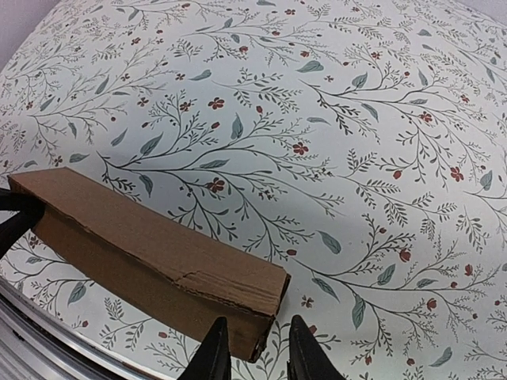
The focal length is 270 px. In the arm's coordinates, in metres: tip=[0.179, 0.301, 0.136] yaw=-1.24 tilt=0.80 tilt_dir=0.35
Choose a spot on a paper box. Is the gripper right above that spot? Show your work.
Paper box: at (150, 253)
Spot straight below the gripper: (259, 318)
Error right in the image ≈ -0.051 m
Error up in the image ≈ 0.031 m
Image right, in the arm's axes = (cos(yaw), sin(yaw)) = (cos(-1.24), sin(-1.24)) = (0.325, -0.946)
Image up, in the arm's axes = (-sin(yaw), cos(yaw)) = (0.946, 0.325)
Move = error right × image right + error up × image up = -0.051 × (0.325, -0.946) + 0.031 × (0.946, 0.325) = (0.013, 0.058) m
New position = tip + move = (0.179, 0.301) + (0.013, 0.058) = (0.192, 0.359) m
Distance to move = √(0.013² + 0.058²) = 0.059 m
Lined up (within 0.02 m)? 0.059 ≥ 0.02, so no
